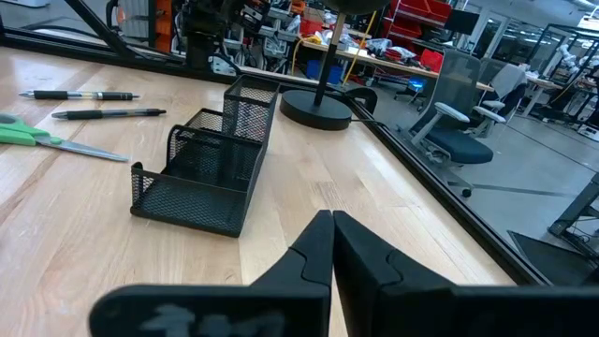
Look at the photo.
Input: Which way should the end effector shift to line up with the pen at column 86, row 113, left or right?
Output: Left
Input: how far in front of the tool tip is the green-handled scissors, along the approach
Output: 223mm
Input: how far is the pen at column 86, row 113 in front of gripper along the direction its pointing
Output: 308mm
Input: Is the green-handled scissors right of the gripper or left of it?
Output: Left
